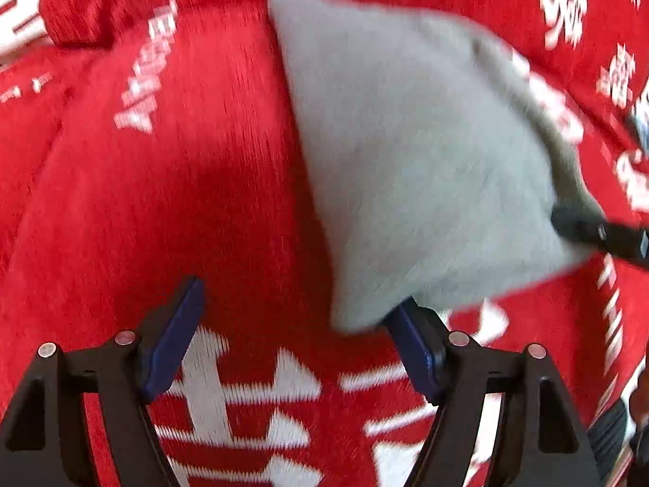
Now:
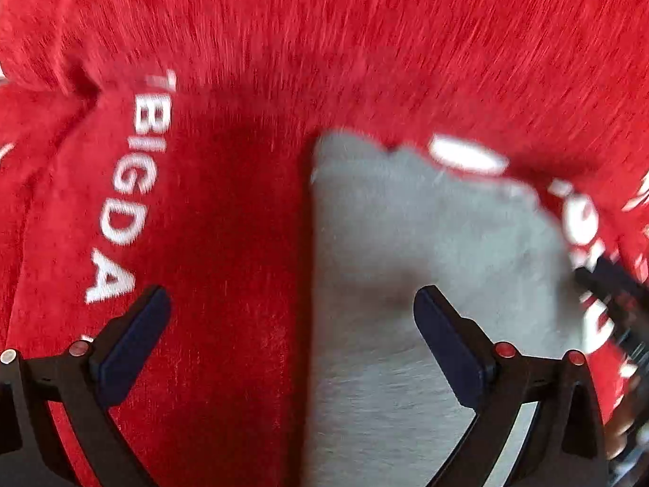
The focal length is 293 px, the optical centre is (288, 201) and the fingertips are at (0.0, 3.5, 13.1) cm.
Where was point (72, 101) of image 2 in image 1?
[93, 49]
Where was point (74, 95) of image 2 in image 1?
[97, 40]
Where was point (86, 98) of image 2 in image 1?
[105, 43]
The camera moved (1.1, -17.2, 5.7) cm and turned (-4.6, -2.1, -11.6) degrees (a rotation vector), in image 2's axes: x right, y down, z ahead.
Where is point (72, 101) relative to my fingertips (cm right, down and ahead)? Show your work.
Match in image 1: (93, 49)
Lens distortion: too large to triangulate
Estimated depth ~ 21.3 cm
Right of the camera ~ -20.9 cm
Down from the camera ~ -9.7 cm
Offset = (right, down, depth) - fingertips = (-20.9, -9.7, 21.3) - (0.0, 3.5, 13.1) = (-20.9, -13.2, 8.2) cm
Would closing now pinch that exact spot? no
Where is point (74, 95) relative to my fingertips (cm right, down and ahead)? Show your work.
Match in image 1: (97, 40)
Lens distortion: too large to triangulate
Estimated depth ~ 20.2 cm
Right of the camera ~ -19.7 cm
Down from the camera ~ -9.7 cm
Offset = (right, down, depth) - fingertips = (-19.7, -9.7, 20.2) - (0.0, 3.5, 13.1) = (-19.7, -13.2, 7.1) cm
Would closing now pinch that exact spot? no
